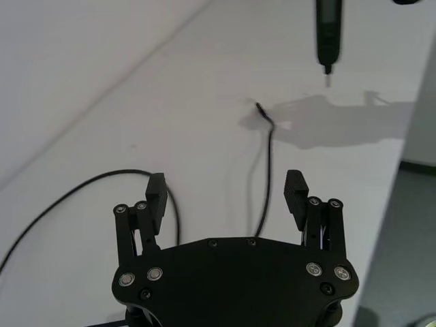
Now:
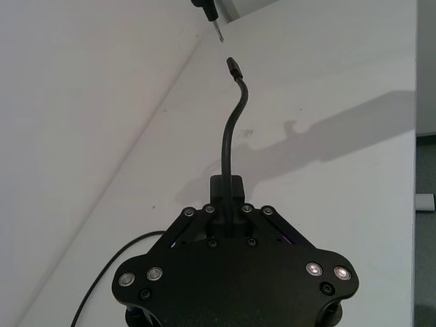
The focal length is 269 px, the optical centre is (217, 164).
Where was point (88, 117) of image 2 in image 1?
[109, 41]
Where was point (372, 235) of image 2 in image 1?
[362, 231]
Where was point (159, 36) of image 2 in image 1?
out of view
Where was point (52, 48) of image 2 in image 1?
out of view
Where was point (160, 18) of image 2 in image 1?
out of view
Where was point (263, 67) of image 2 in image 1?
[296, 51]
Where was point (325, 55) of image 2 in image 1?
[360, 59]
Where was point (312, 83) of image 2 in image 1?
[341, 81]
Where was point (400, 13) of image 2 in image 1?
out of view
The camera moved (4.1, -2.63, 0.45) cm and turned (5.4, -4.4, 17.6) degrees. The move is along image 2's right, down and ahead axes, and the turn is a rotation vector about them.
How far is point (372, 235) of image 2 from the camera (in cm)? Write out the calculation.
Match in image 1: (362, 231)
Lens distortion: small
Corrected for the turn = (362, 231) rotated by (-5.4, 4.4, -17.6) degrees = (412, 208)
Parallax in x = 412 - 372 = 40 px
Pixels from centre = 412 - 217 = 195 px
Depth = (focal length · move right - pixels from centre · move ahead) / parallax = (269 · 4.1 - 195 · 0.45) / 40 = (1102.9 - 87.75) / 40 = 1015.15 / 40 = 25.4 cm
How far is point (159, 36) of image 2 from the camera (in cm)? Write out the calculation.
Match in image 1: out of view, so can't triangulate
Depth ≈ 78.5 cm
